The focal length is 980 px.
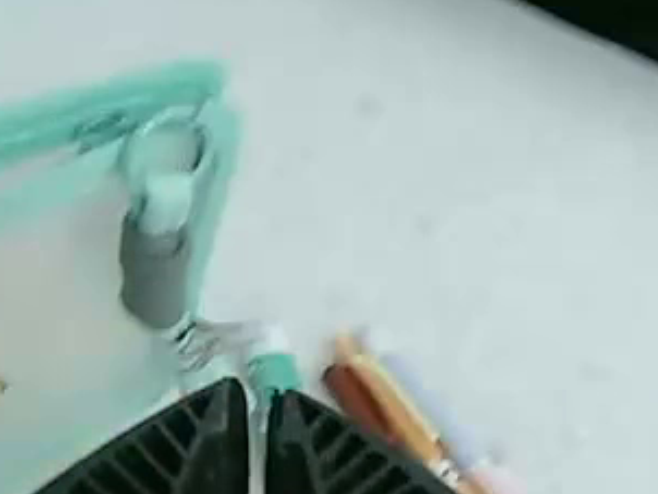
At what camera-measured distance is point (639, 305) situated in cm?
44.1

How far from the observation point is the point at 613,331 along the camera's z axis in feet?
1.42

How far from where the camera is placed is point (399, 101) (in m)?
0.49

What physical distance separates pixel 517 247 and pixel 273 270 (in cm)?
11.3

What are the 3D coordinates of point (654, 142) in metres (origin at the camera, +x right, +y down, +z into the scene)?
(0.163, -0.052, 0.496)

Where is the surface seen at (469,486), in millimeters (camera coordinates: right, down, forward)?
(54, 92, 379)

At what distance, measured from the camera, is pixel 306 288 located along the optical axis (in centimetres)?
42.3

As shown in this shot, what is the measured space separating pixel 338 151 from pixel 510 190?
0.08 metres

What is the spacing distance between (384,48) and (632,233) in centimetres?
15.5

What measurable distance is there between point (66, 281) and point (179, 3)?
0.576ft

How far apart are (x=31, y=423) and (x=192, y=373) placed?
0.06 meters

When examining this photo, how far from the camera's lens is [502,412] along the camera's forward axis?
40.3 cm

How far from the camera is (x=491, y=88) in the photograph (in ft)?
1.65

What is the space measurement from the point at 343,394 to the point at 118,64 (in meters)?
0.20

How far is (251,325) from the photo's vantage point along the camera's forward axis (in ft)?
1.34

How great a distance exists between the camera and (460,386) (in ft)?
1.33

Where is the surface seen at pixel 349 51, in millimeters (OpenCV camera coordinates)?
(11, -101, 503)

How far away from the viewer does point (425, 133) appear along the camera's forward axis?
0.48 meters
